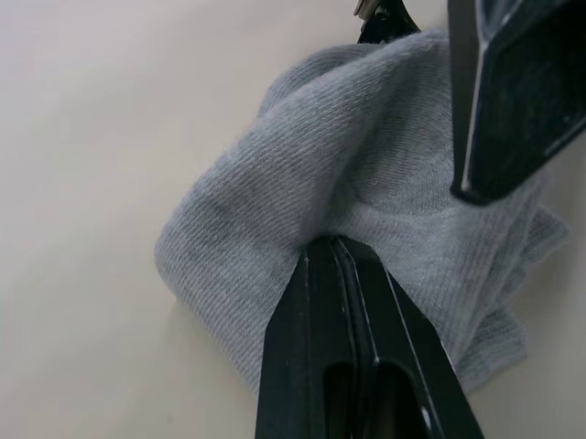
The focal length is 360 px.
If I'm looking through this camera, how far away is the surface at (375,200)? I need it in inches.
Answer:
approx. 4.0 inches
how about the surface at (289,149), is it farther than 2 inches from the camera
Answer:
yes
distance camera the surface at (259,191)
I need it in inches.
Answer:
approx. 3.2 inches
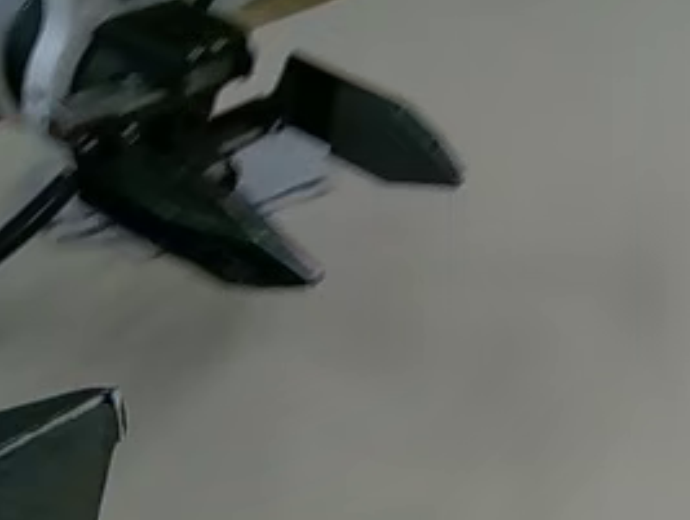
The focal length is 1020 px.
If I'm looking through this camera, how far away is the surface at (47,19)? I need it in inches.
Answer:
approx. 12.7 inches
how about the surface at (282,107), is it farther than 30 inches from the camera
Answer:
no
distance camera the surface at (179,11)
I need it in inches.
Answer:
approx. 13.1 inches
